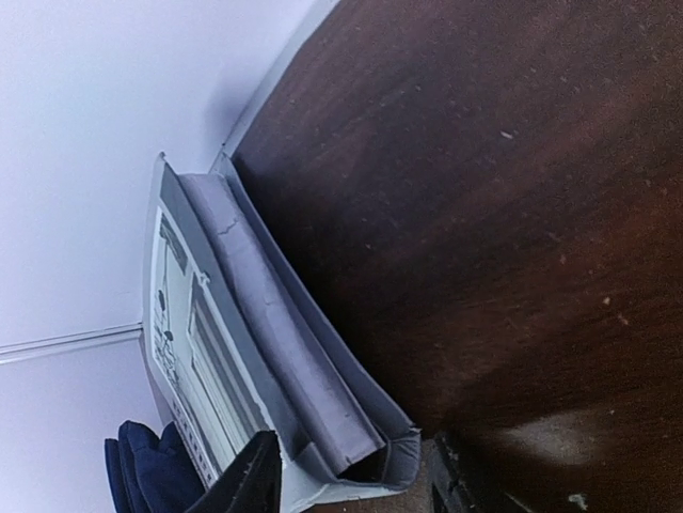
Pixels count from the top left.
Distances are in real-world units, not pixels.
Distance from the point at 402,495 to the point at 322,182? 11.5 centimetres
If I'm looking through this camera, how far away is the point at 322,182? 12.3 centimetres
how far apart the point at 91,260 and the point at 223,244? 30.1 centimetres
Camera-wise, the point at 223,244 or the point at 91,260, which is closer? The point at 223,244
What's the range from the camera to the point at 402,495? 10.9 centimetres
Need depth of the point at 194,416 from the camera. 17.5 centimetres
